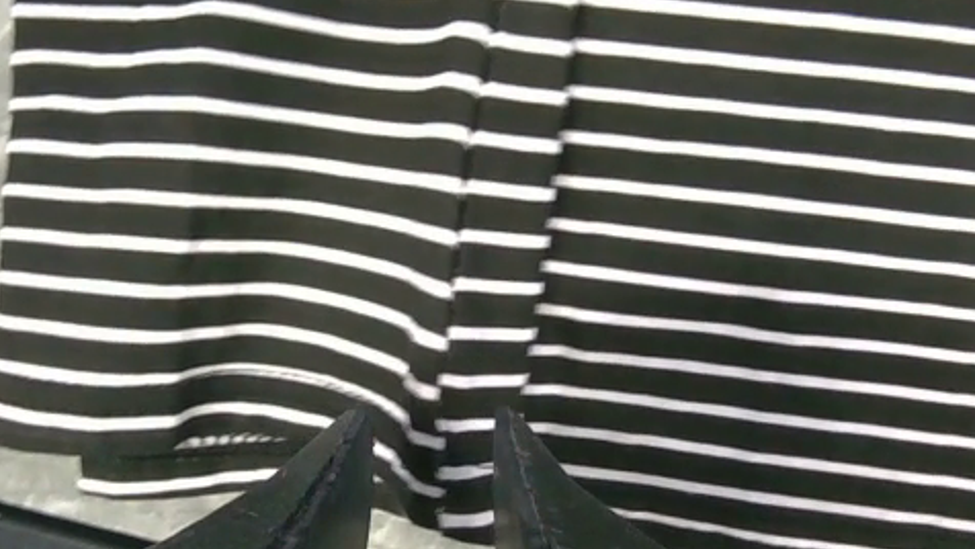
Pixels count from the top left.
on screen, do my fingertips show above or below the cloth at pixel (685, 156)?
below

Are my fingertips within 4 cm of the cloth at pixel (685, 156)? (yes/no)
no

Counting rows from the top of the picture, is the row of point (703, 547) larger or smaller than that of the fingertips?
larger

